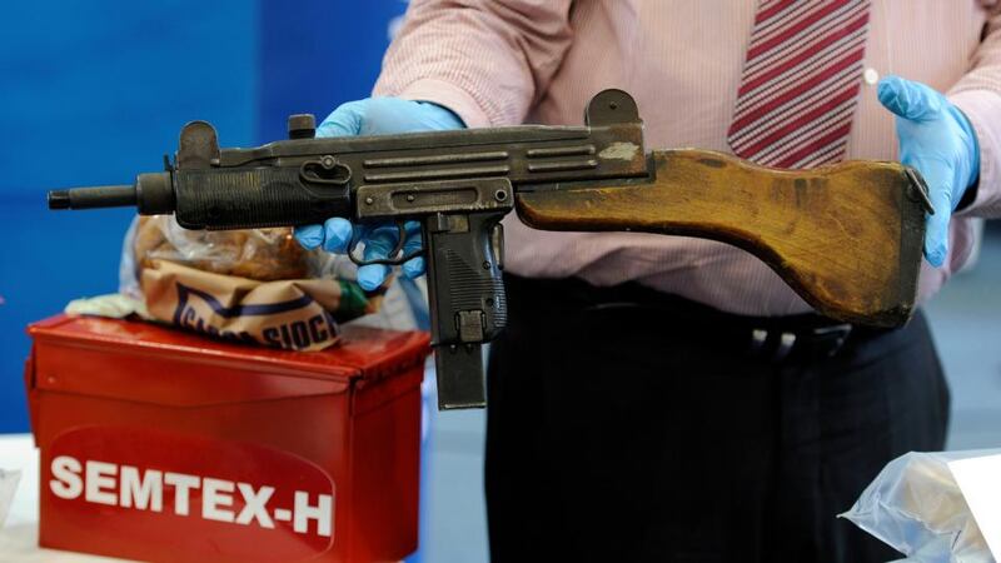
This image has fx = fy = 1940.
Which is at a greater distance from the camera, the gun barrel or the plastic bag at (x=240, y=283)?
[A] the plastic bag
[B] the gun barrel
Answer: A
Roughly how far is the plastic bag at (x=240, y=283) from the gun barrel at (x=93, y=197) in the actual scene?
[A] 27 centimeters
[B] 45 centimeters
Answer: A
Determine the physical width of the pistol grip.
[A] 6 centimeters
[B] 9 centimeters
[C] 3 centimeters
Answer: A
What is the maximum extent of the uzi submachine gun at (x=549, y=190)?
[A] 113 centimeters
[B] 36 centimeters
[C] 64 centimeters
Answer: C
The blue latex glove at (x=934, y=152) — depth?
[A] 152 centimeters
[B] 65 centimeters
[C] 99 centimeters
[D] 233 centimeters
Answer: A
